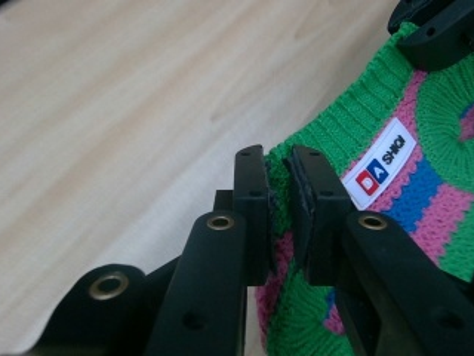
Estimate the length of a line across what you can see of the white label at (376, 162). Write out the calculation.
Actual size ≈ 1.5 cm
Opposite edges: (365, 153), (394, 177)
Size in the image = √((394 - 365)² + (177 - 153)²) = 38 px
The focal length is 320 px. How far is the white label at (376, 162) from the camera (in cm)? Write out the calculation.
Distance = focal length × actual size / size in the image = 320 × 1.5 / 38 = 12.6 cm
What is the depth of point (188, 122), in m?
0.171
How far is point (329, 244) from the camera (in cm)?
8.1
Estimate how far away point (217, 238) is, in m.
0.070
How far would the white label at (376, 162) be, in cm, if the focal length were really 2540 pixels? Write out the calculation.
Distance = focal length × actual size / size in the image = 2540 × 1.5 / 38 = 100.3 cm
